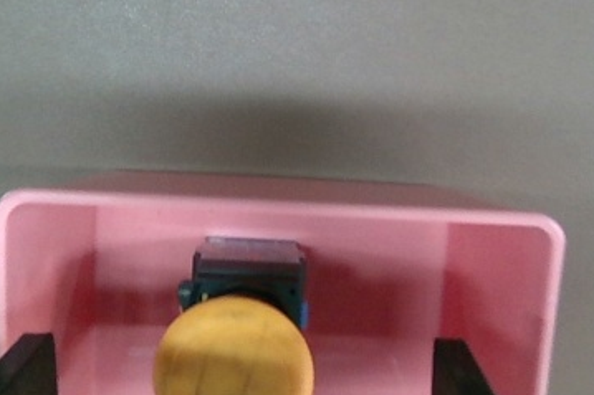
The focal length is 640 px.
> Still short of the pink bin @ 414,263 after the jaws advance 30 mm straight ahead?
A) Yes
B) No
A) Yes
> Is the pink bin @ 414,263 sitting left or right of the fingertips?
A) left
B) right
B) right
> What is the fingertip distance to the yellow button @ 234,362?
1.6 cm
